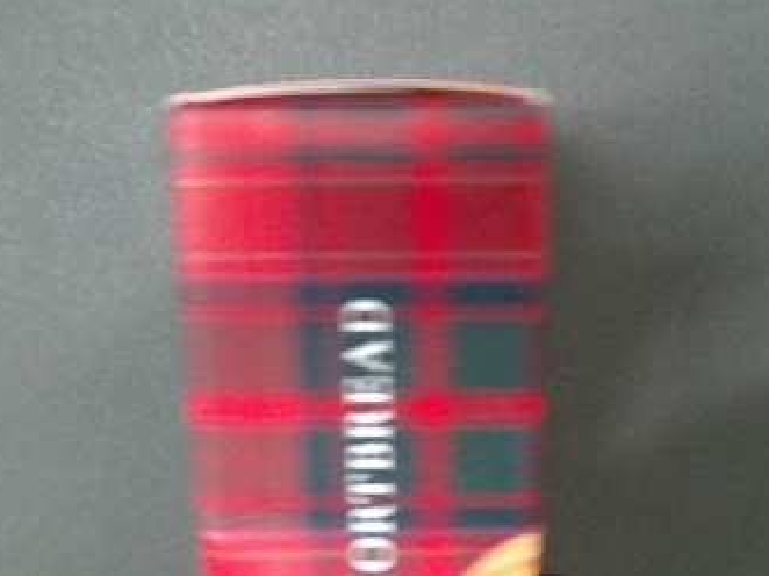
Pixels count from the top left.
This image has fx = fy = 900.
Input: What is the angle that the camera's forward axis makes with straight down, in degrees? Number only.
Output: 10
